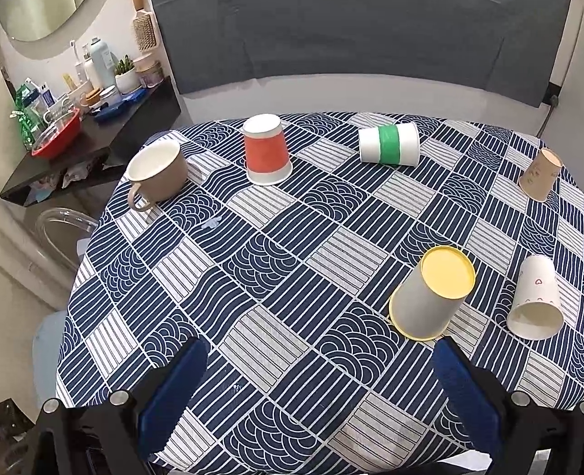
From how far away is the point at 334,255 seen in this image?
340 mm

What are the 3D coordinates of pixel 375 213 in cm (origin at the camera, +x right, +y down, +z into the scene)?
(11.3, -3.4, 37.3)

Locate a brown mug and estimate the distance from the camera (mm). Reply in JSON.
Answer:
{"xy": [157, 172], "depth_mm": 374}

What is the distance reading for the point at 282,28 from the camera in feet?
1.838

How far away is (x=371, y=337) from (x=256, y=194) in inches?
10.10

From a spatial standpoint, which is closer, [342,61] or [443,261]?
[443,261]

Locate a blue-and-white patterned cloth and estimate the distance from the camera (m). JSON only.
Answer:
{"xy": [273, 260], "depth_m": 0.344}

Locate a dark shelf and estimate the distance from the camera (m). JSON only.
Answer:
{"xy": [91, 147], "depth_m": 0.492}

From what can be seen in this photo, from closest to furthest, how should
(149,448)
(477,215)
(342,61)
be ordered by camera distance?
1. (149,448)
2. (477,215)
3. (342,61)

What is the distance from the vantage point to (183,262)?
1.162ft

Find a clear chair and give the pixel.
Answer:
(62, 226)

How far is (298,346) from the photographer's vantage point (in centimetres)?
27.8

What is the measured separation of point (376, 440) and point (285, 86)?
31.48 inches

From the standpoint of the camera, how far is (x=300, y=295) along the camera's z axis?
313 millimetres

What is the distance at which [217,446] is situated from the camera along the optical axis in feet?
0.717

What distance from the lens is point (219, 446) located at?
218 mm

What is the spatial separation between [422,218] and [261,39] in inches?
23.34

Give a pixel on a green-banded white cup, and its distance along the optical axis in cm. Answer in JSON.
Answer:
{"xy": [390, 144], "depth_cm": 38.8}

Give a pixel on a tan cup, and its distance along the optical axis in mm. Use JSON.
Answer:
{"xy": [540, 175], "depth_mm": 338}

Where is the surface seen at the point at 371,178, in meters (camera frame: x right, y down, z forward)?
(0.121, -0.093, 0.415)

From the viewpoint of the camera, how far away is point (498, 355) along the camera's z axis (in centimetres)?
23.7

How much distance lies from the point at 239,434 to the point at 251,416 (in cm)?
2.4

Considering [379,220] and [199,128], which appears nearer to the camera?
[379,220]
